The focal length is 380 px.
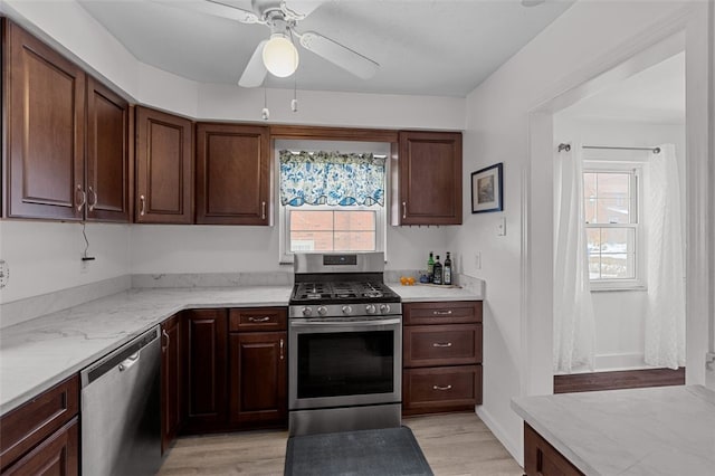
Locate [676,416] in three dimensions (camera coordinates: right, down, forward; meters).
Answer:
(0.80, 0.45, 0.94)

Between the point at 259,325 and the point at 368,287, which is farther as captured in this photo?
the point at 368,287

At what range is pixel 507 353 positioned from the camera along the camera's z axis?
2.44m

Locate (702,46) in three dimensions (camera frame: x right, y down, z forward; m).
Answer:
(1.09, -0.61, 1.20)

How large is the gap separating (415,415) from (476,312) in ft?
2.89

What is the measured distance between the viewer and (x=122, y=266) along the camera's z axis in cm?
285

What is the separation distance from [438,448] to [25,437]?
6.88 feet

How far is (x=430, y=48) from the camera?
2244mm

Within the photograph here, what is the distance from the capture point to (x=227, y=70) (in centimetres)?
256

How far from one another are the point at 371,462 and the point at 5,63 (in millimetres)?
2561

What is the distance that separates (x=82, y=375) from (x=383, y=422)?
1.89m

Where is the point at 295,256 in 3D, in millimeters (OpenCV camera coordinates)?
(-525, 156, 3186)

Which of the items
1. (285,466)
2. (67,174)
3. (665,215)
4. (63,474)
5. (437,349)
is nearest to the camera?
(63,474)

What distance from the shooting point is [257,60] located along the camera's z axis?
181 centimetres

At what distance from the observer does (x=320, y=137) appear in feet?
9.80

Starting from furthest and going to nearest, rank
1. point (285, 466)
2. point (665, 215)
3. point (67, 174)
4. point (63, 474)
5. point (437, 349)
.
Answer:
point (665, 215) > point (437, 349) > point (285, 466) > point (67, 174) > point (63, 474)

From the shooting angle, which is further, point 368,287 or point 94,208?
point 368,287

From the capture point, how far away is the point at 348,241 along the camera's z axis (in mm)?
3375

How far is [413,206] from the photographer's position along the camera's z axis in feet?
10.0

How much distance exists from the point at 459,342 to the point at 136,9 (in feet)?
9.21

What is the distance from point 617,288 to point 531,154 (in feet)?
7.87

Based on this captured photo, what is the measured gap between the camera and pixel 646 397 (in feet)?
3.48

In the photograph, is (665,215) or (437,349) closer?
(437,349)
